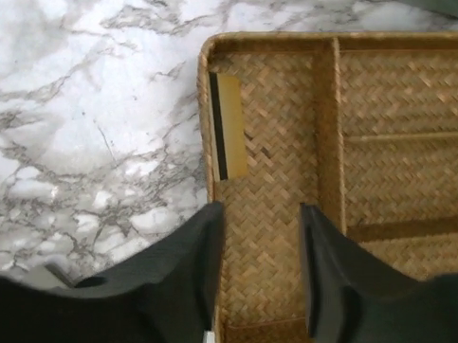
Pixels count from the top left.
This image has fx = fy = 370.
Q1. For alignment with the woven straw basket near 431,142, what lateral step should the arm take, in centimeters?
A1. Close to 15.8 cm to the right.

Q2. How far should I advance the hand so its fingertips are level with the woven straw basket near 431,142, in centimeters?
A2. Estimated 17.0 cm.

